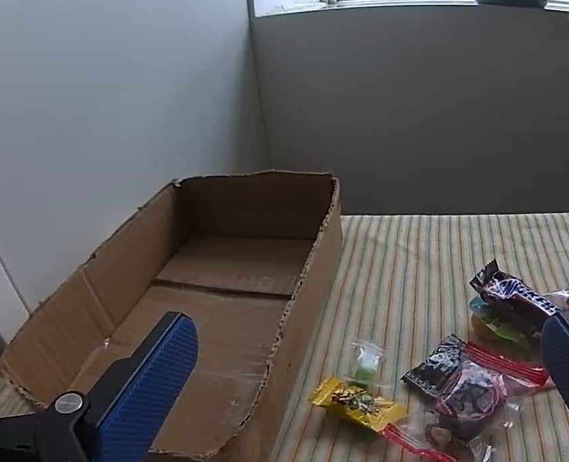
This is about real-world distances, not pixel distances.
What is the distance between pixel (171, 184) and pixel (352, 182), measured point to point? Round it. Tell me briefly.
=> Just about 52cm.
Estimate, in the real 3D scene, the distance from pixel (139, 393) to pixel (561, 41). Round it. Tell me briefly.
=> The distance is about 80cm.
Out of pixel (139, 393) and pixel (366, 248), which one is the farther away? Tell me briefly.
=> Pixel (366, 248).
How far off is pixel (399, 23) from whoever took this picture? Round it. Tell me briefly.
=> Somewhere near 64cm.
